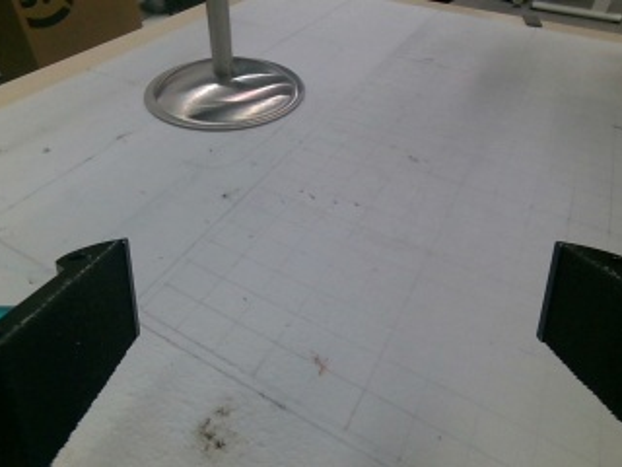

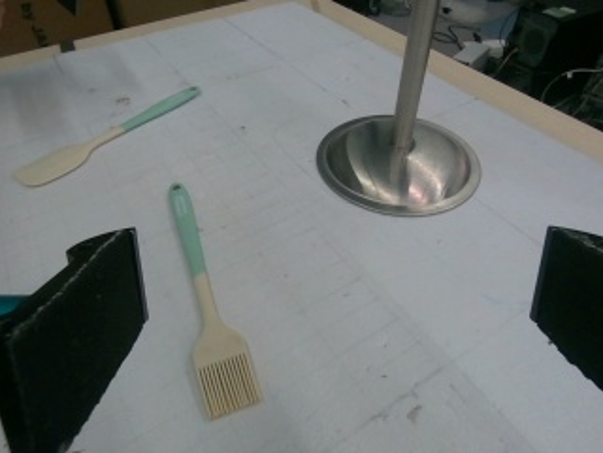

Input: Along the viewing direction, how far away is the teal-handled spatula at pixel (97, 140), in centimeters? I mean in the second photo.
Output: 40.7 cm
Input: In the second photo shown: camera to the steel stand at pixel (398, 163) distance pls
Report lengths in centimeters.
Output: 36.4 cm
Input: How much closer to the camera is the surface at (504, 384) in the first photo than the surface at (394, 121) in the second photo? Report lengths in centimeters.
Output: 15.9 cm
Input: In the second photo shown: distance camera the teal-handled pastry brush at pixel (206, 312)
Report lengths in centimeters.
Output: 26.6 cm
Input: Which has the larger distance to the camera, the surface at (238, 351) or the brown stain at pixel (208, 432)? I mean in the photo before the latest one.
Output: the surface at (238, 351)
